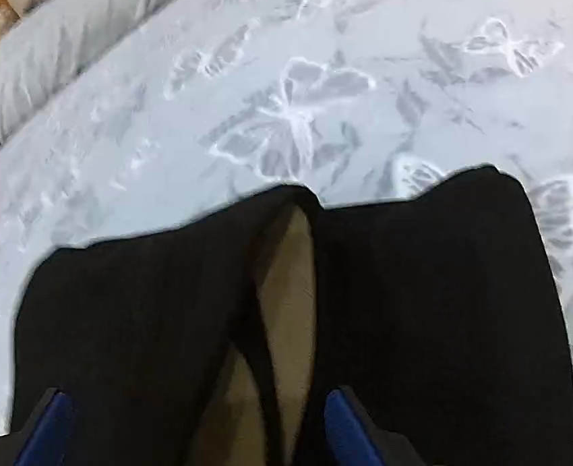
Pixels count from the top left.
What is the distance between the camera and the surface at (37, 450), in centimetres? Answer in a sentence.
The distance between the lens and the surface at (37, 450) is 7.0cm.

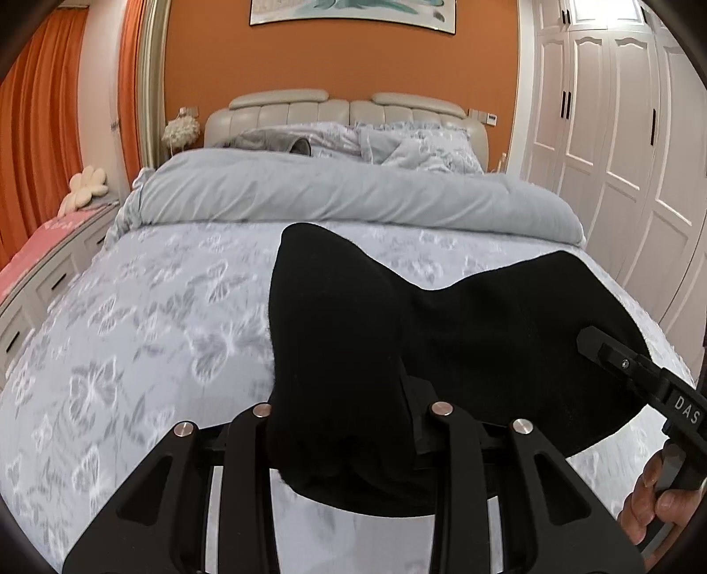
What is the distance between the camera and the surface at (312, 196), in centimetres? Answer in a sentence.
The distance between the lens and the surface at (312, 196) is 76.8cm.

